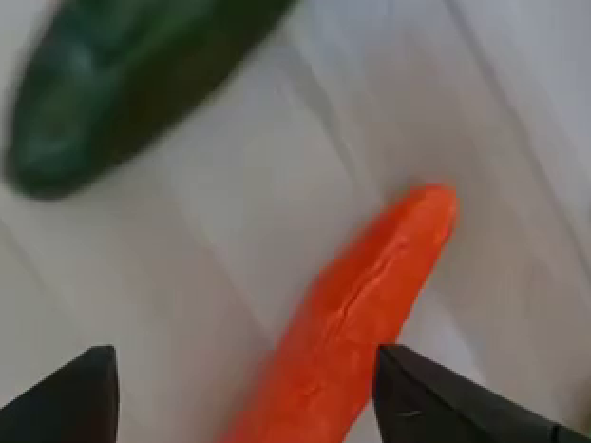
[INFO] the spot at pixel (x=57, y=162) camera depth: 5 inches.
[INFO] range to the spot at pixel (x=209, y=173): 6 inches.
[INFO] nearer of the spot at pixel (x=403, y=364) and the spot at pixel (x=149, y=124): The spot at pixel (x=403, y=364).
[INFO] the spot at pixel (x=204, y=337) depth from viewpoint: 6 inches.
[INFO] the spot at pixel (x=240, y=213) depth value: 6 inches.
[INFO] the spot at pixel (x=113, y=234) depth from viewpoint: 6 inches.
